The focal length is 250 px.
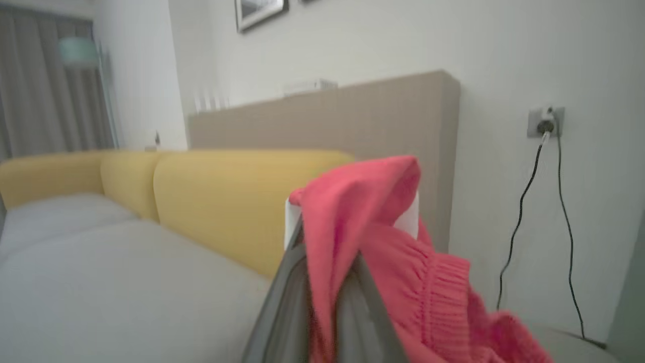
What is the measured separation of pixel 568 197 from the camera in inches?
29.03

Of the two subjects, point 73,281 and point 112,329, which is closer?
point 112,329

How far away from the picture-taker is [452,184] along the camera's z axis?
3.051 feet

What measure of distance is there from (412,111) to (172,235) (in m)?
1.042

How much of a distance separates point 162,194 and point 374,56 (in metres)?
1.223

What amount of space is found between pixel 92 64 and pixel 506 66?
134.36 inches

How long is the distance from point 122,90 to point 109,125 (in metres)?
0.807

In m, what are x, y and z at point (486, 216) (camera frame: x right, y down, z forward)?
(0.600, 0.088, 0.891)

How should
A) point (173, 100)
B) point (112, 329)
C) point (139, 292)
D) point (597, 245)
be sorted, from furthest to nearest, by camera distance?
point (173, 100)
point (597, 245)
point (139, 292)
point (112, 329)

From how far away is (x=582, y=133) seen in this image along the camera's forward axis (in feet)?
2.291

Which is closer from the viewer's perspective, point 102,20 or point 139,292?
point 139,292

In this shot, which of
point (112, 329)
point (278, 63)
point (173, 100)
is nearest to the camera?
point (112, 329)

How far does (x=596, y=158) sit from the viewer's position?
68.5 cm

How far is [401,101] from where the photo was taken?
0.750m

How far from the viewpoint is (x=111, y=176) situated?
178.2cm

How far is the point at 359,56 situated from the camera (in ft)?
3.578

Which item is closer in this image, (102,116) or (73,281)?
(73,281)

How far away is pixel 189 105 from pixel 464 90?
1599mm

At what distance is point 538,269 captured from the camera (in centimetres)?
81.7

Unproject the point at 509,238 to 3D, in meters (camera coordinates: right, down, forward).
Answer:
(0.662, 0.162, 0.854)

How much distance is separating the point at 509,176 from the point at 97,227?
1748 mm

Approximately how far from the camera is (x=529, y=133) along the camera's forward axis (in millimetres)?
777

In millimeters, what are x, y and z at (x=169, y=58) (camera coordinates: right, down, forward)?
(-1011, -881, 1575)
